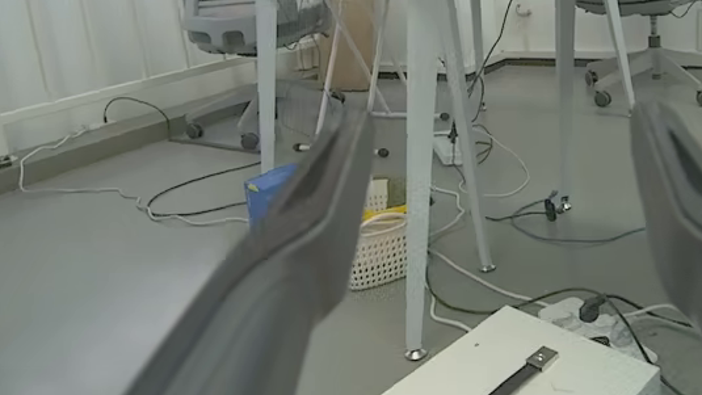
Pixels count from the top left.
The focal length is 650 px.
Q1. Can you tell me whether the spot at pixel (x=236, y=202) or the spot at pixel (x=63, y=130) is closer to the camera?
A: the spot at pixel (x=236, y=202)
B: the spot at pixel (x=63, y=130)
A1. A

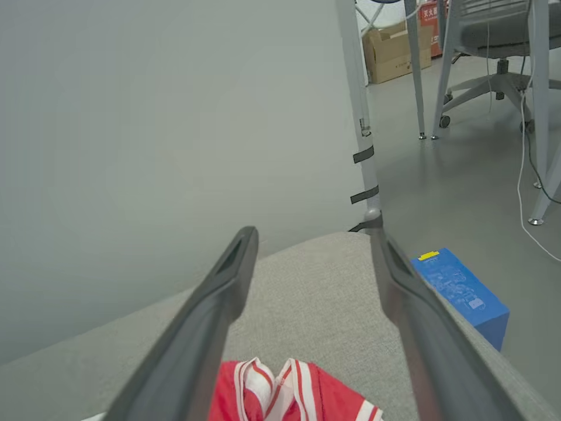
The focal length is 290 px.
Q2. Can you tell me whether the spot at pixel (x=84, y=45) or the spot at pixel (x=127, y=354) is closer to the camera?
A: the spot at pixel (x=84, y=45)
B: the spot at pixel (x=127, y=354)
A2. B

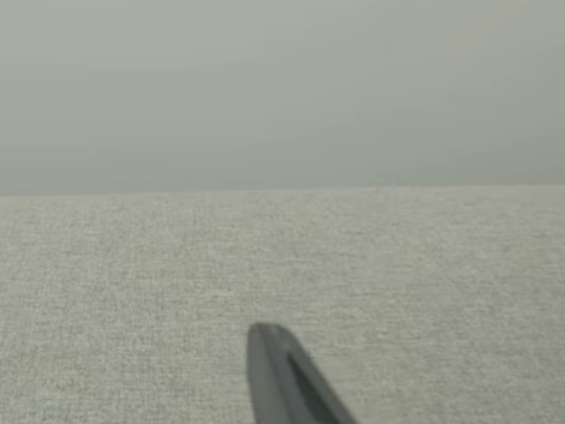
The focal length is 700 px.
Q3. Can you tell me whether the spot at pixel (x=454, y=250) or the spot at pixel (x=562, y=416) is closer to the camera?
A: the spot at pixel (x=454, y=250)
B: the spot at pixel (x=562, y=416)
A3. B

